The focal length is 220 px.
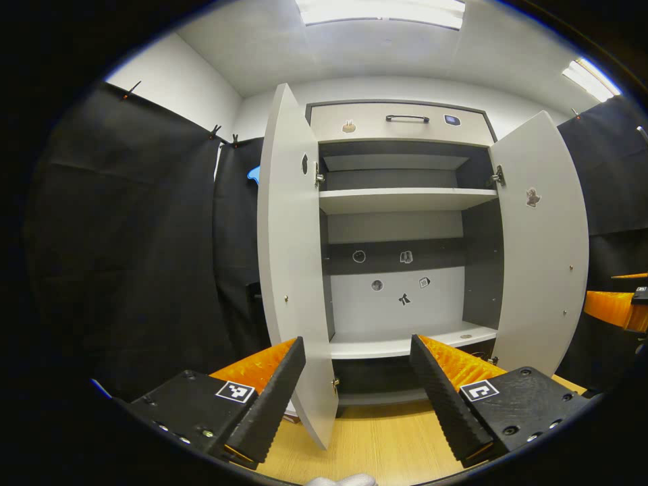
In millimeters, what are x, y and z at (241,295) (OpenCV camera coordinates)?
(-374, 257, 888)

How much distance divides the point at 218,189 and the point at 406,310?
3.271ft

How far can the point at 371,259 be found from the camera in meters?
0.635

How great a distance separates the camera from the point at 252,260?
35.20 inches

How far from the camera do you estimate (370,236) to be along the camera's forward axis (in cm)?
64.0

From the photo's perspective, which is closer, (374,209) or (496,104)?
(374,209)

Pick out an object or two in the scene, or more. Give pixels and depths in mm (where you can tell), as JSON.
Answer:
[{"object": "dark handle", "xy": [407, 119], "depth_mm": 381}, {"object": "shoe cabinet", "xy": [404, 199], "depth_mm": 455}, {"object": "wooden floor", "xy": [371, 445]}]

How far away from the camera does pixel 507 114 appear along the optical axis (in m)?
0.956

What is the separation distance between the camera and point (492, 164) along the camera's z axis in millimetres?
362

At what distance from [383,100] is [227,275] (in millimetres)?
932

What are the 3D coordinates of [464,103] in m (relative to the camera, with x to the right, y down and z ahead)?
(0.959, -1.200, 1.019)

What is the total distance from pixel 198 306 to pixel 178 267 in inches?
8.03

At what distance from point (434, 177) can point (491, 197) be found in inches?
9.64

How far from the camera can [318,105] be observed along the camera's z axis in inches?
16.31

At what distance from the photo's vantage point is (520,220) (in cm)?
29.9

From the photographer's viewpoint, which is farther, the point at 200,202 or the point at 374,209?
the point at 200,202

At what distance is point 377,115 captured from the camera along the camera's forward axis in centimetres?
39.1

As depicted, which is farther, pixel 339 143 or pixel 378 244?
pixel 378 244
